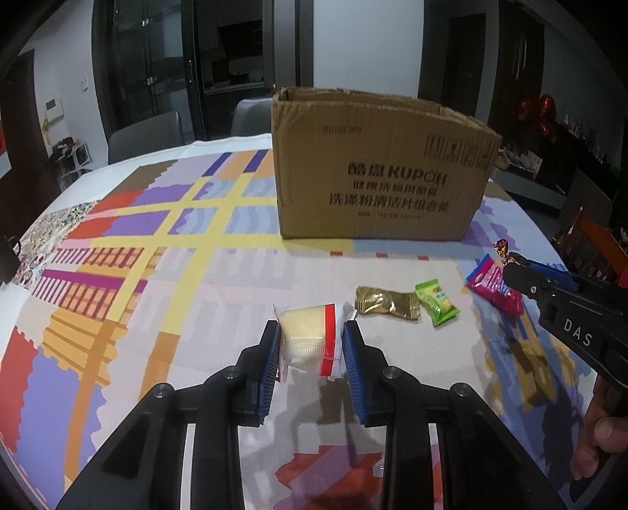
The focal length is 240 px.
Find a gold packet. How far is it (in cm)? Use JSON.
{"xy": [387, 303], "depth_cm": 19.9}
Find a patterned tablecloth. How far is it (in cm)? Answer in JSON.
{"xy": [157, 283], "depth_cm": 22.6}
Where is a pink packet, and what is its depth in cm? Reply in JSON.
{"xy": [495, 288], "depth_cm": 19.6}
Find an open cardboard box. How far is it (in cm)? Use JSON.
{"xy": [377, 173], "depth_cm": 20.6}
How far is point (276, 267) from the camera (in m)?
0.242
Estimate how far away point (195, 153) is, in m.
0.528
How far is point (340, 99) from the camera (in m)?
0.266
